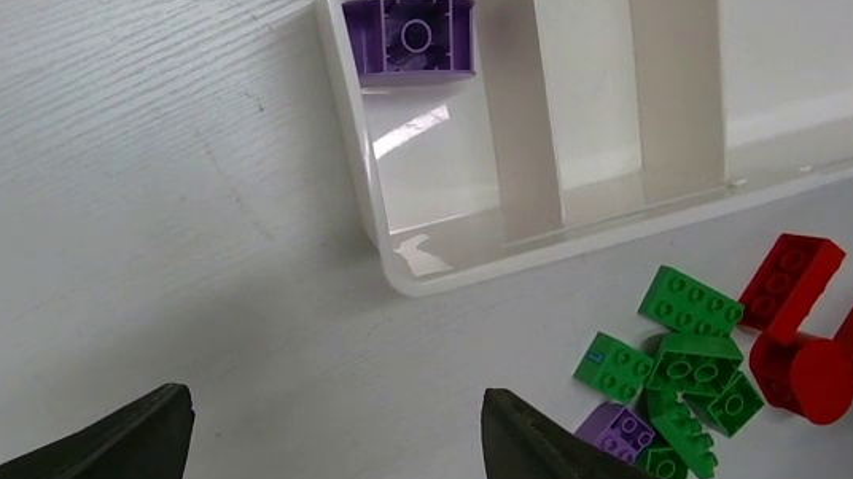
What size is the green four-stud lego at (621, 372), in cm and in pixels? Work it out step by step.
Physical span ≈ 3.8 cm
Opposite edges: (587, 353), (644, 385)
Span in the image = √((644 − 587)² + (385 − 353)²) = 65 px
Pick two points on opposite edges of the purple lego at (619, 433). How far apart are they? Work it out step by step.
Physical span ≈ 3.7 cm
Opposite edges: (590, 414), (643, 449)
Span in the image = √((643 − 590)² + (449 − 414)²) = 64 px
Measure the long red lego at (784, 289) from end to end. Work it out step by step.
Physical span ≈ 6.3 cm
Opposite edges: (760, 329), (817, 237)
Span in the image = √((817 − 760)² + (329 − 237)²) = 108 px
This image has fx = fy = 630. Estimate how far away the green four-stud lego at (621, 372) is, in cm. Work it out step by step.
Depth = focal length × physical span / span in the image = 630 × 3.8 / 65 = 36.8 cm
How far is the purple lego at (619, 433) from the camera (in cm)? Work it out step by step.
Depth = focal length × physical span / span in the image = 630 × 3.7 / 64 = 36.4 cm
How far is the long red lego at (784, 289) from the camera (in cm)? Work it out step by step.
Depth = focal length × physical span / span in the image = 630 × 6.3 / 108 = 36.8 cm
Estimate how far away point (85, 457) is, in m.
0.10
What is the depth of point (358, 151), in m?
0.24
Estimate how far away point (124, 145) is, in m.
0.29
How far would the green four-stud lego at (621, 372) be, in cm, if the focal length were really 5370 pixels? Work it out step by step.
Depth = focal length × physical span / span in the image = 5370 × 3.8 / 65 = 313.9 cm
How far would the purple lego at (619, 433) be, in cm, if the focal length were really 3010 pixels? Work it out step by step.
Depth = focal length × physical span / span in the image = 3010 × 3.7 / 64 = 174.0 cm
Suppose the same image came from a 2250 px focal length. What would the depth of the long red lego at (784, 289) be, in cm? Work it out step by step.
Depth = focal length × physical span / span in the image = 2250 × 6.3 / 108 = 131.2 cm
